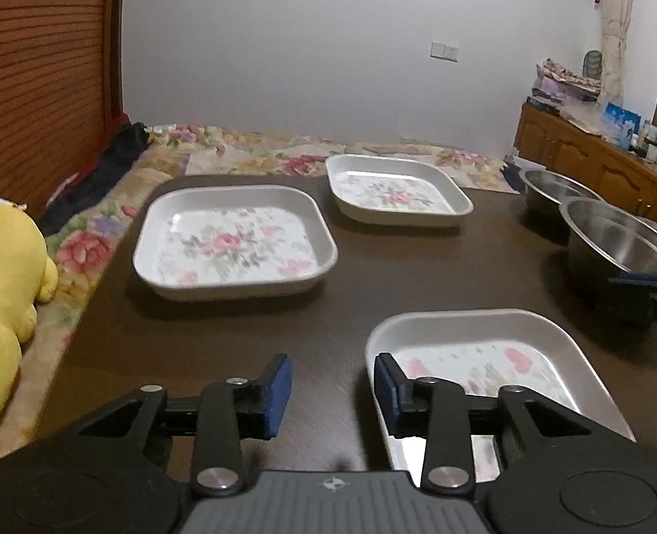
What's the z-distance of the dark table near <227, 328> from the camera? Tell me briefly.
The camera sees the dark table near <227, 328> at a depth of 24.6 cm.
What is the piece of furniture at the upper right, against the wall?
A wooden cabinet
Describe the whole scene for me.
A dark brown table holds white trays with pink floral patterns and some shiny metal bowls, with a black gripper in the foreground. Behind it are floral bedding, a plain pale wall and a wooden cabinet with assorted items on top.
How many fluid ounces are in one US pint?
There are 16 US fluid ounces in one US pint.
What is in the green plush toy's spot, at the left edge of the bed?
The plush toy at the left edge is yellow, not green, and it is resting on the floral bedding.
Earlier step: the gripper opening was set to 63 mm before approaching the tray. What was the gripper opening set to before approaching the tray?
The gripper opening was set to 63 mm.
